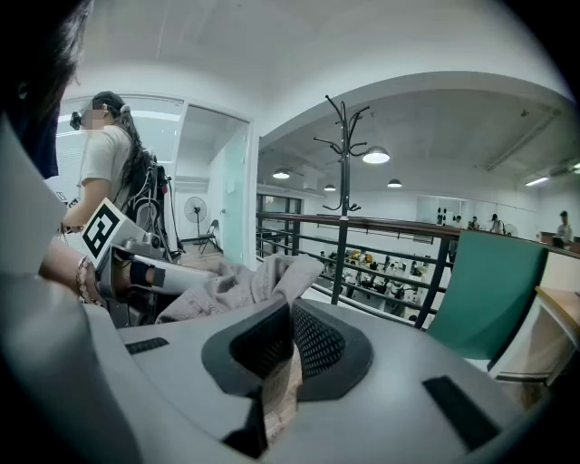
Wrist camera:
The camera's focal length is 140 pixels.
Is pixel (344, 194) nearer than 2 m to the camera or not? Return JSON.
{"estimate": true}
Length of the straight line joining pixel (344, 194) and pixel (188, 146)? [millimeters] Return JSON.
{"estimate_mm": 4503}
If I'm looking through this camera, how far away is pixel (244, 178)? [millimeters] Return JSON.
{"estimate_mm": 1815}
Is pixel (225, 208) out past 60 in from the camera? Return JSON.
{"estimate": true}
